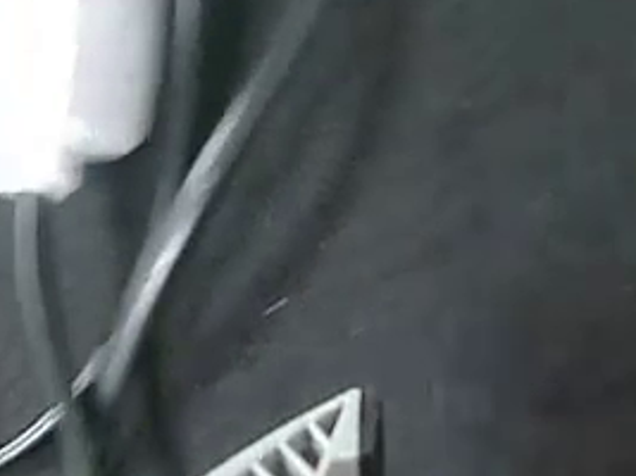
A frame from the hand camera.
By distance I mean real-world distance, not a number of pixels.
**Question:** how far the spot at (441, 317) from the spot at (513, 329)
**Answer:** approx. 1.2 centimeters

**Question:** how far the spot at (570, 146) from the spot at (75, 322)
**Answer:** approx. 9.2 centimeters

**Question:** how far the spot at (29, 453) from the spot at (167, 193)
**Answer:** approx. 5.1 centimeters

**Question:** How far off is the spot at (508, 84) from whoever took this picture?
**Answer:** approx. 16.3 centimeters

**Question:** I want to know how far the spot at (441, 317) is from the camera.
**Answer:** approx. 16.1 centimeters

